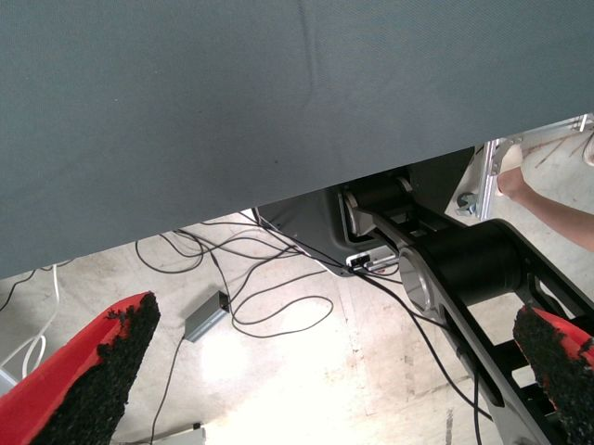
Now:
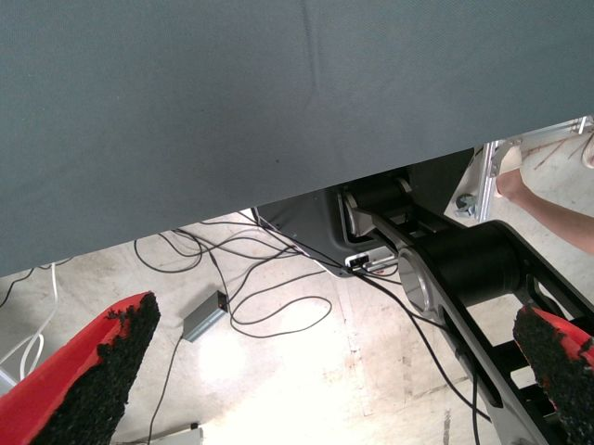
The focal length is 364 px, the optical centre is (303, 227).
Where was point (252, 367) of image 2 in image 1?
[254, 367]
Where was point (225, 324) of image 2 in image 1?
[227, 324]
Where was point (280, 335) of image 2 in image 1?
[282, 334]
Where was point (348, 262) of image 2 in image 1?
[349, 262]
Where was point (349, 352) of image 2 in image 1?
[351, 352]
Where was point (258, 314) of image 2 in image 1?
[260, 314]
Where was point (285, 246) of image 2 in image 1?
[286, 246]
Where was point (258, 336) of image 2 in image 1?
[260, 336]
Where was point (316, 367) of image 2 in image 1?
[318, 367]
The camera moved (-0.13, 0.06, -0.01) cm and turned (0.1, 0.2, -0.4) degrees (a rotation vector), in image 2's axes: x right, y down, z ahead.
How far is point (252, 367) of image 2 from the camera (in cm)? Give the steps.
Match in image 1: (254, 367)
Lens distortion: small
Without the rotation = (254, 367) rotated by (-0.1, -0.2, 0.4) degrees = (252, 367)
Shift in x = 252 - 252 = 0 px, too small to triangulate
Depth by eye: about 189.5 cm
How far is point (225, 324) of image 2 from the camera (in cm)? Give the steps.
Match in image 1: (227, 324)
Lens distortion: small
Without the rotation = (227, 324) rotated by (-0.1, -0.2, 0.4) degrees = (225, 324)
Shift in x = 225 - 225 = 0 px, too small to triangulate
Depth by eye: about 166.9 cm
